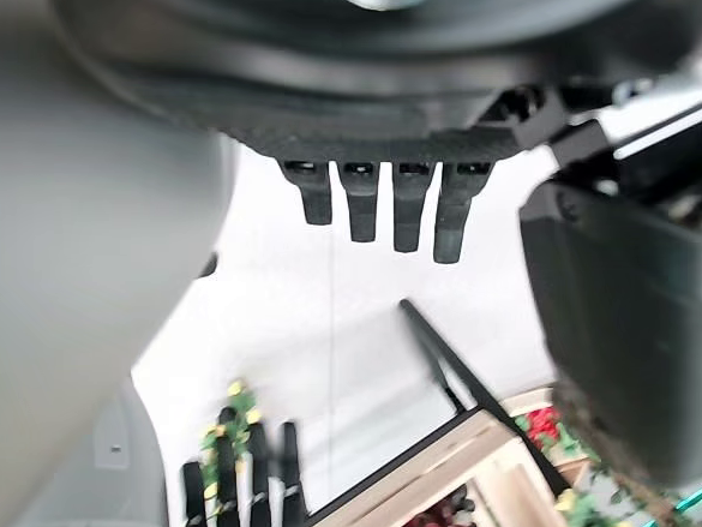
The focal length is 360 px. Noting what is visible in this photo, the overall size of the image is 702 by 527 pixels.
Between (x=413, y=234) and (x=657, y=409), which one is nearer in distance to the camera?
(x=657, y=409)

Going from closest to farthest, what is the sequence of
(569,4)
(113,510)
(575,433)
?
(569,4) → (575,433) → (113,510)

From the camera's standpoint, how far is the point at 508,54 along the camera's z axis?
0.046 meters

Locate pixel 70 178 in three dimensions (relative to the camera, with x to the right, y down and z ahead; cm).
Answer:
(-6.1, -1.8, 8.4)

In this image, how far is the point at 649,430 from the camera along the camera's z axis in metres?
0.064

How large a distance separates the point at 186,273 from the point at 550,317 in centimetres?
11.3

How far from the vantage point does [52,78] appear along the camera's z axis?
76 millimetres

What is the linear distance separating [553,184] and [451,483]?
1.670 feet

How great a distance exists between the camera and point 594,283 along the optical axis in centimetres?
6.3

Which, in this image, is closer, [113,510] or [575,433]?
[575,433]

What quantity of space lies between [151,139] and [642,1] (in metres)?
0.100

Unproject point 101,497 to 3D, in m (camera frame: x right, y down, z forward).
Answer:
(-0.097, 0.091, 0.145)

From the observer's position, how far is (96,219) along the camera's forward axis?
0.090 m

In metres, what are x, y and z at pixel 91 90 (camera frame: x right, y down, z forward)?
(-0.055, -0.037, 0.082)

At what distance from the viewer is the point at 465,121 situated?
0.197 ft

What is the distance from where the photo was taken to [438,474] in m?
0.485

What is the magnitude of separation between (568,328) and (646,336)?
17 millimetres

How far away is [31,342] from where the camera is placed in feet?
0.276

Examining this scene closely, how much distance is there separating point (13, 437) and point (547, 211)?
5.10 inches

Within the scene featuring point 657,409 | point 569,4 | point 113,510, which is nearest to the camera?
point 569,4

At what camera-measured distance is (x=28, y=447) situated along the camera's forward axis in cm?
9.4

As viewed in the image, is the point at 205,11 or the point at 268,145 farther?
the point at 268,145

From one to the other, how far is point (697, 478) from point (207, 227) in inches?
5.71
